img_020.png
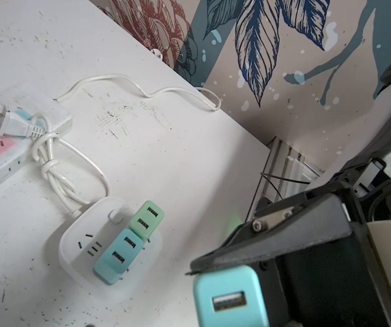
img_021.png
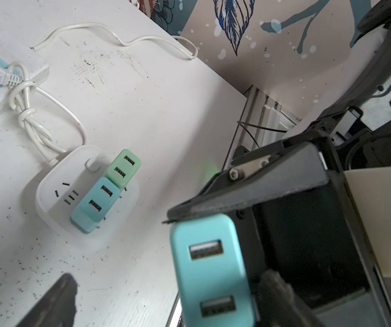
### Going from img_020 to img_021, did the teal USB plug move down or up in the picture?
Up

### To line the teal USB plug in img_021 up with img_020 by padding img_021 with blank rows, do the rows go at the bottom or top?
Top

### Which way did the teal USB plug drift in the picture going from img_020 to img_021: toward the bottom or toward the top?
Toward the top

